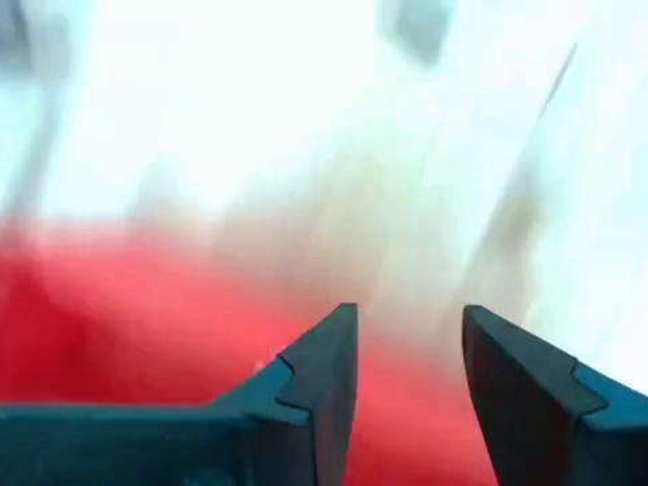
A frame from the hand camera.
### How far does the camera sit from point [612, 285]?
9.9 in

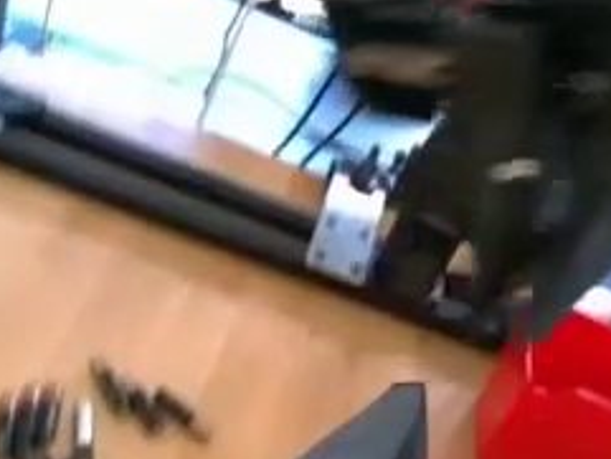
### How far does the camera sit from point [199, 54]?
110.5 in

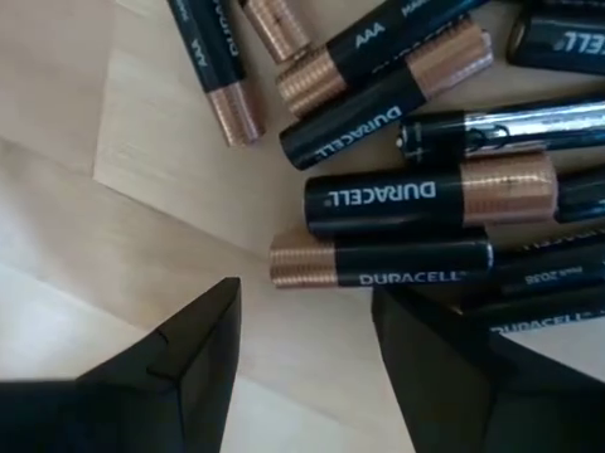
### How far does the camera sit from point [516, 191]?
3.1 in

